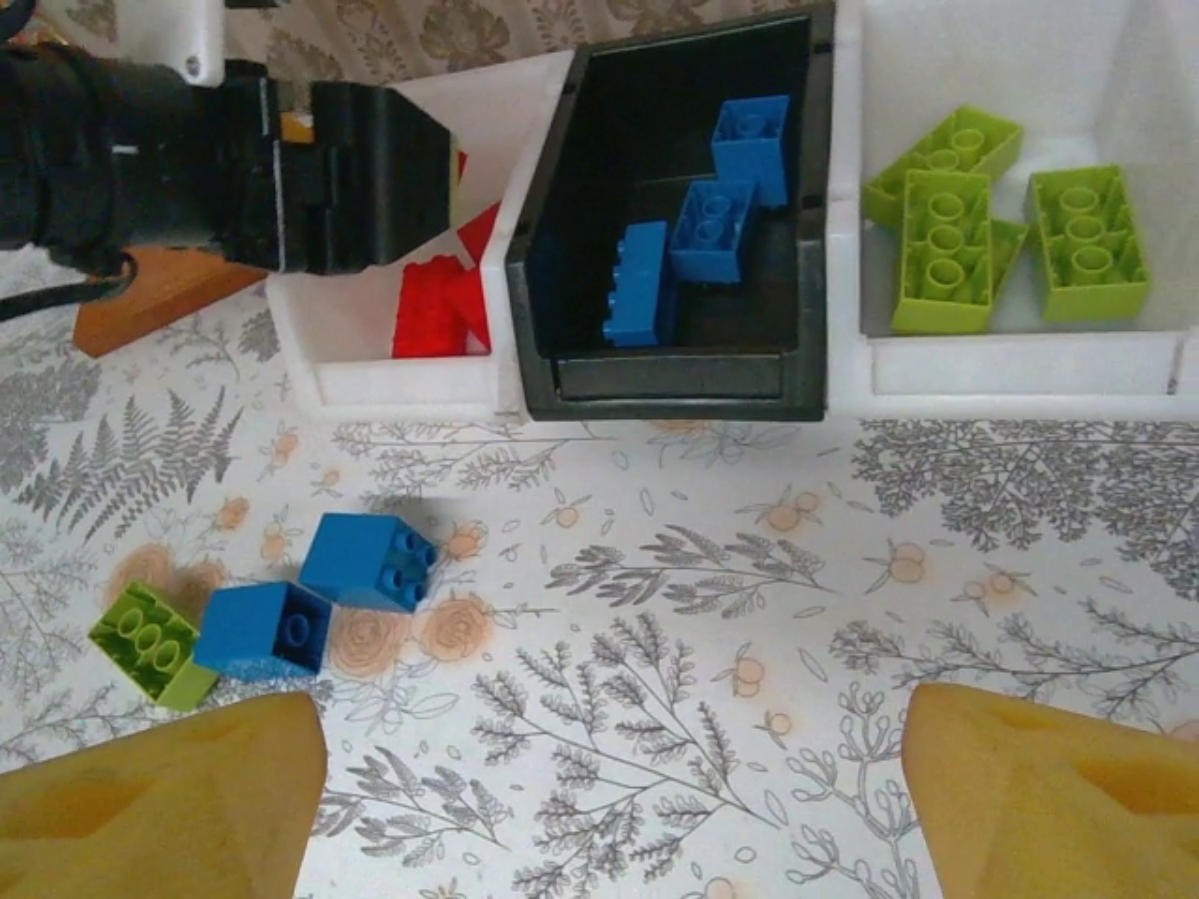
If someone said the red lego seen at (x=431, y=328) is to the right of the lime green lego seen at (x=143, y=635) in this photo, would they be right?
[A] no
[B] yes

[B]

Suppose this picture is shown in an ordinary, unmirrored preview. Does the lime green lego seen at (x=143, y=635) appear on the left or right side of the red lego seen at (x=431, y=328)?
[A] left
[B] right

[A]

